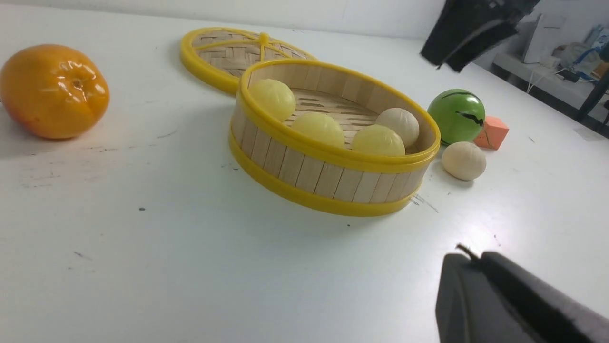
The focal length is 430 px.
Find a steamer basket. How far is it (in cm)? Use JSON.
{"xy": [341, 181], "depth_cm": 38.7}
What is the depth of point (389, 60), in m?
0.868
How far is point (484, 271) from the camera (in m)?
0.103
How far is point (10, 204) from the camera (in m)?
0.308
